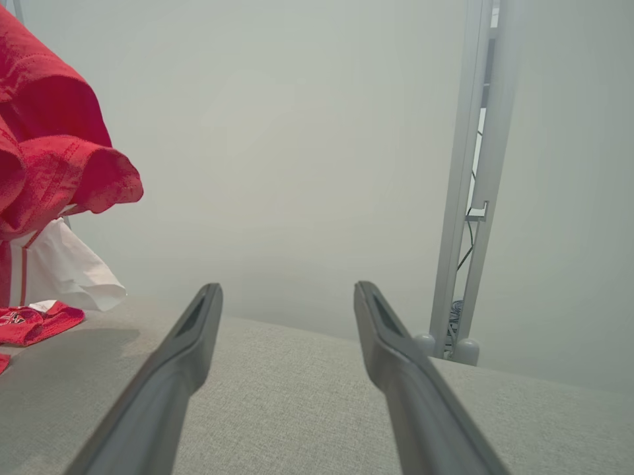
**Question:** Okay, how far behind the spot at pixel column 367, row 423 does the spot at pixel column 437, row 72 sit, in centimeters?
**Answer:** 27.9 cm

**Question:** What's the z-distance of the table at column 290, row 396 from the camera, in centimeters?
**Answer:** 28.2 cm

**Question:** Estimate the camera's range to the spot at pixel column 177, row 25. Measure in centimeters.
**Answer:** 63.7 cm

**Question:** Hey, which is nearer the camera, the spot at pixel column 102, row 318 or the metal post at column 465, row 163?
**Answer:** the spot at pixel column 102, row 318

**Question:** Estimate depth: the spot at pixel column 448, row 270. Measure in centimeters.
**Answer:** 60.2 cm

